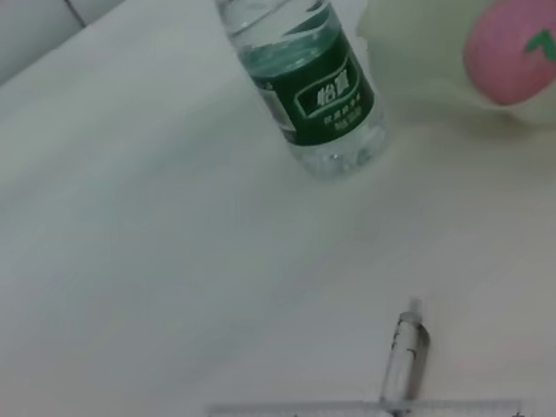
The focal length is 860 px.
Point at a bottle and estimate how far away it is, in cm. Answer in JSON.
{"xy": [284, 29], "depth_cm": 45.8}
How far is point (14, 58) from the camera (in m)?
0.910
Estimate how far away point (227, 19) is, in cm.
47.0
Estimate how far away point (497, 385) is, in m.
0.356
